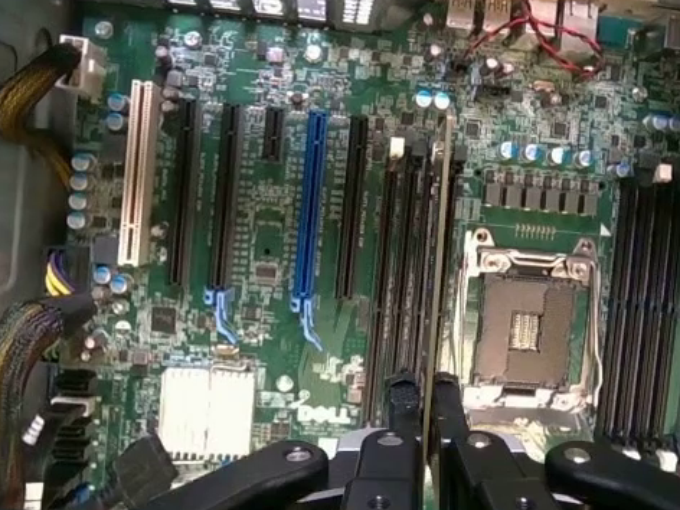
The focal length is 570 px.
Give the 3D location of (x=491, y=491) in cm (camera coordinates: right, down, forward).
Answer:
(2.4, 3.7, 8.9)

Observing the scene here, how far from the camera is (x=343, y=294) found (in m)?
0.281

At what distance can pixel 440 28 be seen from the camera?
277mm

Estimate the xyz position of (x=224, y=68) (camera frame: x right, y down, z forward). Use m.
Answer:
(-0.056, -0.091, 0.278)

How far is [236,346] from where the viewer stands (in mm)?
288

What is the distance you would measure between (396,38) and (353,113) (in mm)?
44

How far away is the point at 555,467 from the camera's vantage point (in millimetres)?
101

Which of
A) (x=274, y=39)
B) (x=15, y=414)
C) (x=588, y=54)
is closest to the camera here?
(x=15, y=414)

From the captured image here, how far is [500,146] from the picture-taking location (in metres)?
0.276

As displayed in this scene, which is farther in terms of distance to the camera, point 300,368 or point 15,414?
point 300,368

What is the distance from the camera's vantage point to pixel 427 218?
0.283 metres

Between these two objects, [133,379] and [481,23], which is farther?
[133,379]

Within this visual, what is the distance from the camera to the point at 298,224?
0.904ft

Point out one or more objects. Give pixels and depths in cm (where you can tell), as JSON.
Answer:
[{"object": "motherboard", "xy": [262, 215], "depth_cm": 28.4}, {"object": "empty processor socket", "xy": [528, 332], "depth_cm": 29.0}, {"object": "ram", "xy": [435, 245]}]

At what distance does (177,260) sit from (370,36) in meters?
0.145

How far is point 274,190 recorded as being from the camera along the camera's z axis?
0.283 m

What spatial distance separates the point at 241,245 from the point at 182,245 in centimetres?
2.8

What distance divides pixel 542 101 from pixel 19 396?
26.1 cm
